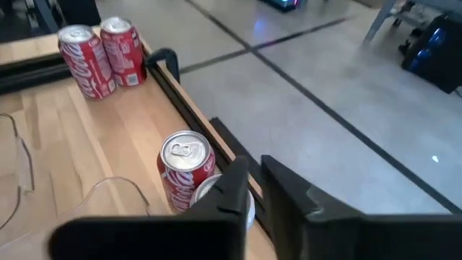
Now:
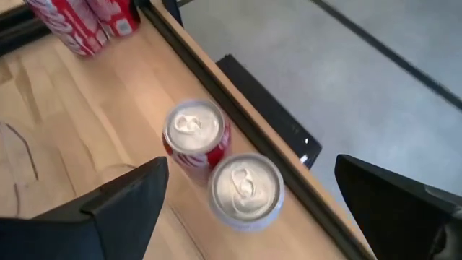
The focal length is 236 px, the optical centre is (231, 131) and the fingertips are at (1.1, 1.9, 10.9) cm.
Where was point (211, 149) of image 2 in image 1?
[197, 168]
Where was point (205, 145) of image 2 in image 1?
[192, 166]
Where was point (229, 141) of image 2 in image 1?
[212, 165]
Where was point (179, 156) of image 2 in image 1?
[170, 173]
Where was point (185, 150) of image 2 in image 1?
[175, 168]
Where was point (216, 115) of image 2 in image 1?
[204, 145]
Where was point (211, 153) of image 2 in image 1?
[197, 173]
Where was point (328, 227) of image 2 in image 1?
out of view
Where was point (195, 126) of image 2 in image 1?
[187, 150]
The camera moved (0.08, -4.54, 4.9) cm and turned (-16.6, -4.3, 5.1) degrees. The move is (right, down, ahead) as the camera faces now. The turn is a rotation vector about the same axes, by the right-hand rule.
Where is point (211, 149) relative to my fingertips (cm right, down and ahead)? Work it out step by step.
Same point in image 1: (197, 168)
Lens distortion: small
Corrected for the turn = (197, 168) rotated by (16.6, 4.3, -5.1) degrees = (215, 101)
Disparity in y = 101 - 149 = -48 px
Pixels from centre = 101 - 131 = -30 px
Depth = (focal length * move down - pixels from centre * move ahead) / disparity = (236 * (-4.54) - (-30) * 4.9) / (-48) = (-1071.44 - (-147)) / (-48) = -924.44 / (-48) = 19.3 cm
Right of the camera = (x - centre x) * depth / focal length = (211 - 231) * 19.3 / 236 = -1.6 cm
Down from the camera = (y - centre y) * depth / focal length = (149 - 131) * 19.3 / 236 = 1.5 cm
Offset = (right, down, depth) - fingertips = (-1.6, 1.5, 19.3) - (1.1, 1.9, 10.9) = (-2.7, -0.4, 8.4) cm
Is that point where the fingertips would close? no
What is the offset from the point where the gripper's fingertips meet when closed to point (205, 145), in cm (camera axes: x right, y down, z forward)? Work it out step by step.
Same point in image 1: (192, 166)
Lens distortion: small
Corrected for the turn = (192, 166) rotated by (16.6, 4.3, -5.1) degrees = (210, 100)
Disparity in y = 100 - 145 = -45 px
Pixels from centre = 100 - 131 = -31 px
Depth = (focal length * move down - pixels from centre * move ahead) / disparity = (236 * (-4.54) - (-31) * 4.9) / (-45) = (-1071.44 - (-151.9)) / (-45) = -919.54 / (-45) = 20.4 cm
Right of the camera = (x - centre x) * depth / focal length = (205 - 231) * 20.4 / 236 = -2.2 cm
Down from the camera = (y - centre y) * depth / focal length = (145 - 131) * 20.4 / 236 = 1.2 cm
Offset = (right, down, depth) - fingertips = (-2.2, 1.2, 20.4) - (1.1, 1.9, 10.9) = (-3.3, -0.7, 9.5) cm
Is that point where the fingertips would close? no
